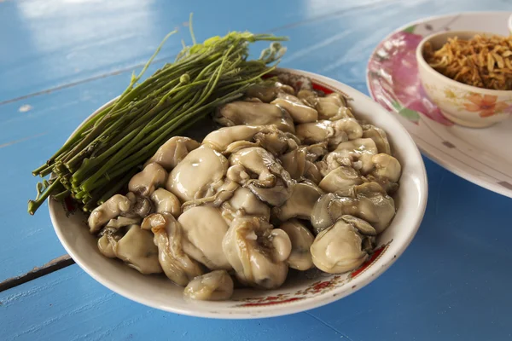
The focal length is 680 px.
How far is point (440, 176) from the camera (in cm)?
54.0
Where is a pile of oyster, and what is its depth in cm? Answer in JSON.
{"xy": [257, 196], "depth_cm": 41.5}
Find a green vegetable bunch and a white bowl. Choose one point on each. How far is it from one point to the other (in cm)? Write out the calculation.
Green vegetable bunch: at (151, 118), depth ≈ 47.6 cm
White bowl: at (292, 289), depth ≈ 40.8 cm
Difference across the image ≈ 14.4 cm
Depth difference = 47.6 - 40.8 = 6.8 cm
Distance = √(difference across the image² + depth difference²) = √(14.4² + 6.8²) = 15.9 cm
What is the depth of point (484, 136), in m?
0.57
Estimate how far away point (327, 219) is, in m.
0.42
